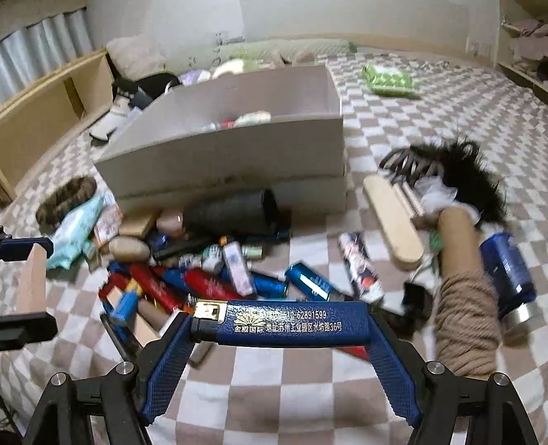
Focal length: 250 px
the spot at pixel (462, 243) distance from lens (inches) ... 7.2
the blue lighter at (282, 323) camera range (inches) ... 4.1
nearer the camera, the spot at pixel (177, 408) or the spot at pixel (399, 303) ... spot at pixel (177, 408)
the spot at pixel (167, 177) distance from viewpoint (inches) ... 10.9
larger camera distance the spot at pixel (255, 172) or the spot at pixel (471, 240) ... spot at pixel (255, 172)
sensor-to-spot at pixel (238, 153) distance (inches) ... 9.7
